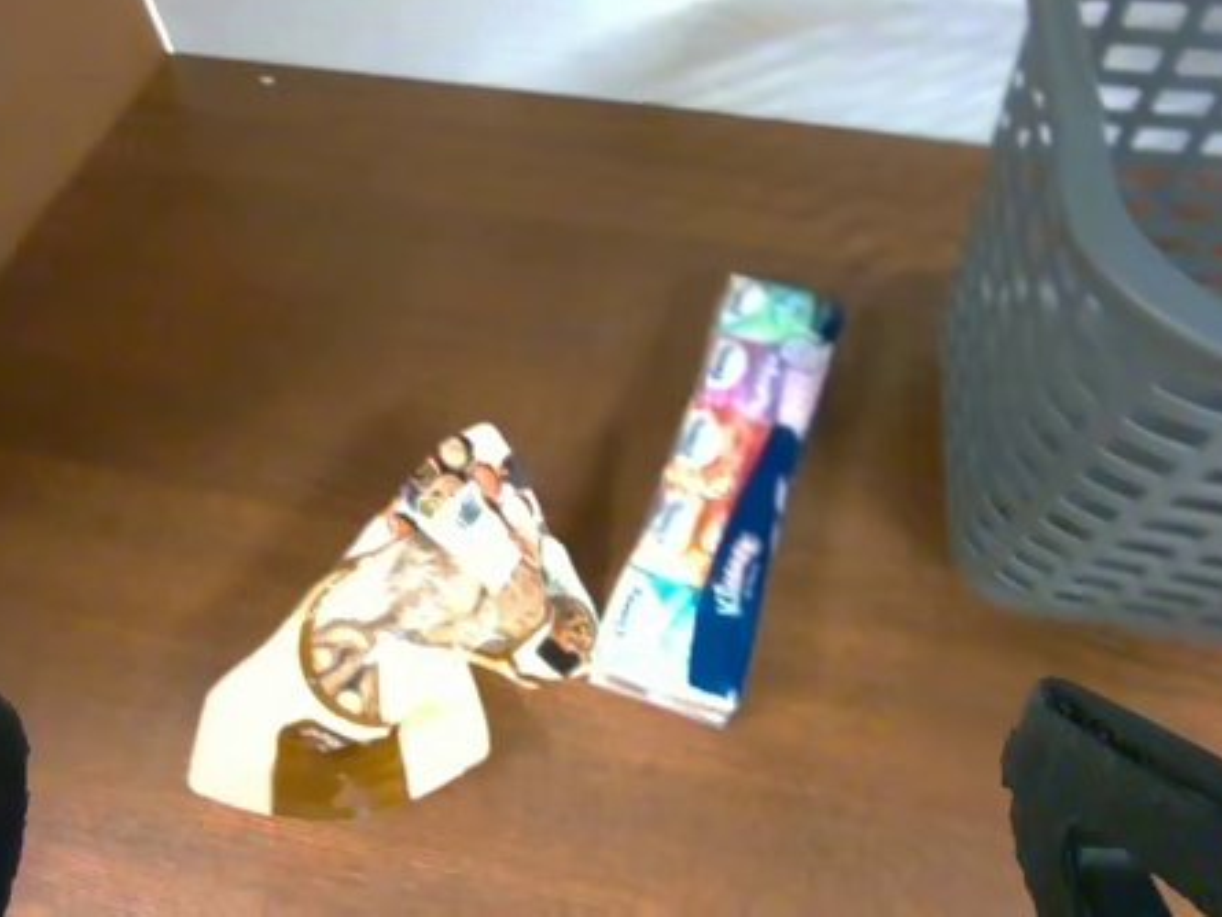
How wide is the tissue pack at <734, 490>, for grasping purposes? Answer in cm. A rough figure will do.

7

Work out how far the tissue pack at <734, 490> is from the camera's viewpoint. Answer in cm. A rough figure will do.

47

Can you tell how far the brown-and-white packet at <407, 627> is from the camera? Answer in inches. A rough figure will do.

18

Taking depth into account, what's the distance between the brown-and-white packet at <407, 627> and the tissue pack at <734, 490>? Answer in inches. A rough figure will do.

7

